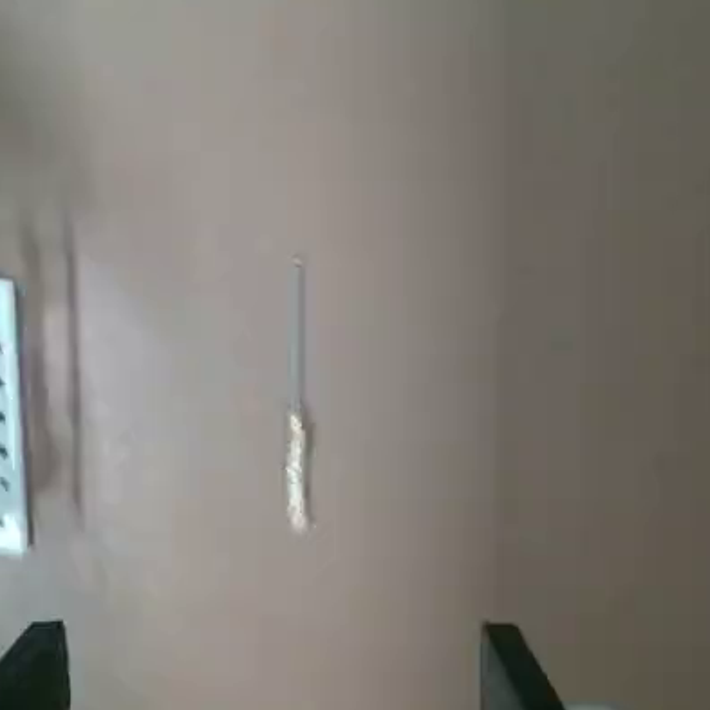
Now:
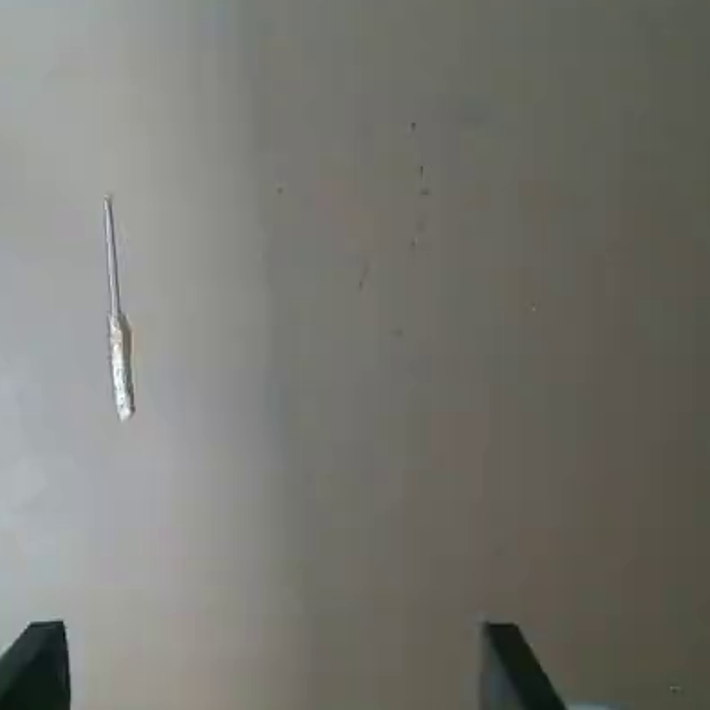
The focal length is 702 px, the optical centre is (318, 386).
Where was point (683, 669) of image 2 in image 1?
out of view
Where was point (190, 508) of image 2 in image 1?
[365, 634]
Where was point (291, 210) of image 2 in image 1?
[541, 299]
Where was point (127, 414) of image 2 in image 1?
[301, 524]
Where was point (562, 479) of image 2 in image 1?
out of view
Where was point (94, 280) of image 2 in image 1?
[272, 362]
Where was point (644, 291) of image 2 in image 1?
out of view
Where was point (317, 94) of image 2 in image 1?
[598, 148]
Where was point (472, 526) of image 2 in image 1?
out of view
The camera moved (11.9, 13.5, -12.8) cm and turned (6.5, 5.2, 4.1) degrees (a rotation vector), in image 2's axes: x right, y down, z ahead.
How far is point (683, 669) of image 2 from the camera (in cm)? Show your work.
Match in image 1: out of view, so can't triangulate
Depth ≈ 61.5 cm
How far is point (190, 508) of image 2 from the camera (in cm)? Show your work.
Match in image 1: (365, 634)
Lens distortion: small
Corrected for the turn = (365, 634) rotated by (-6.5, -5.2, -4.1) degrees = (323, 725)
Parallax in y = 725 - 508 = 217 px
Pixels from centre = 725 - 386 = 339 px
Depth = (focal length · move down - pixels from centre · move ahead) / parallax = (702 · 13.5 - 339 · (-12.8)) / 217 = (9477 - (-4339.2)) / 217 = 13816.2 / 217 = 63.7 cm
